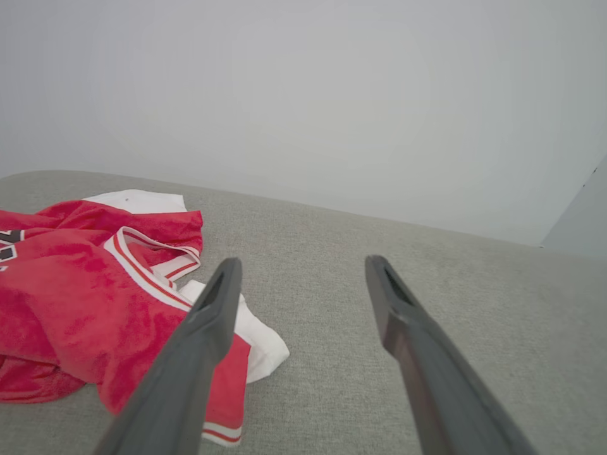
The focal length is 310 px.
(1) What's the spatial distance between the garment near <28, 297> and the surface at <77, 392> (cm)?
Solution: 7.1 cm
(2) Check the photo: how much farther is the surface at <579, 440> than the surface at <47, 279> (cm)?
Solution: 5.1 cm
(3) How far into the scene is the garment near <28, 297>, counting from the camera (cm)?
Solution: 16.1 cm
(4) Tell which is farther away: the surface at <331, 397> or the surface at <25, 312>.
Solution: the surface at <331, 397>
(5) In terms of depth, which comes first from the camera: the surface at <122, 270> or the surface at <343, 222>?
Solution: the surface at <122, 270>
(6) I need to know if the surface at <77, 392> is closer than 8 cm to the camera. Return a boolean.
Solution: false
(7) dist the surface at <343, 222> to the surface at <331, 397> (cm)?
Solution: 23.9 cm
